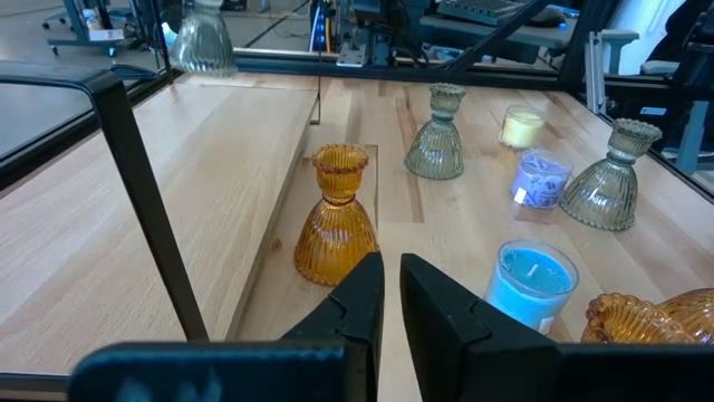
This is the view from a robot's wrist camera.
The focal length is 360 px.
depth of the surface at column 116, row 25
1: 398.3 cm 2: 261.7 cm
2
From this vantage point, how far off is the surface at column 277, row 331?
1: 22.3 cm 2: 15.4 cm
1
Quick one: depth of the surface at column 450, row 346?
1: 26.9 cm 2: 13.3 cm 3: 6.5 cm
3
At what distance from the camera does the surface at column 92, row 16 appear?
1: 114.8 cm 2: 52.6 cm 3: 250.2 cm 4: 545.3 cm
3
